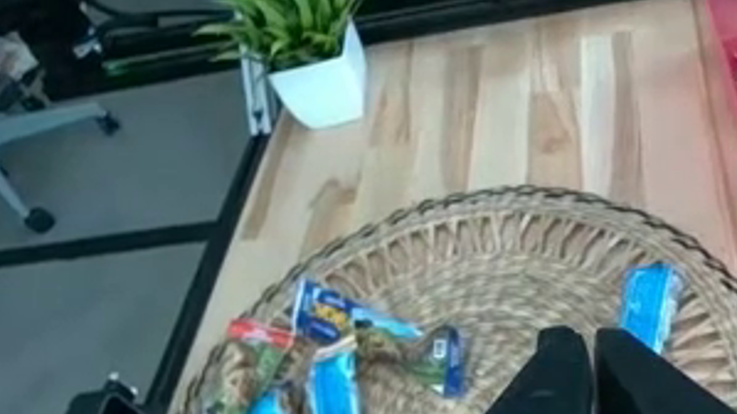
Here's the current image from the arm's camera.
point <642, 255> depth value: 48 cm
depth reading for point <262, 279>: 60 cm
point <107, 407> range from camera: 50 cm
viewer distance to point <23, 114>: 244 cm
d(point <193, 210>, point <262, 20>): 149 cm
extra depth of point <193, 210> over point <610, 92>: 146 cm
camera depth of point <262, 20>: 64 cm
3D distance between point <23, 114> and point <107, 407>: 212 cm
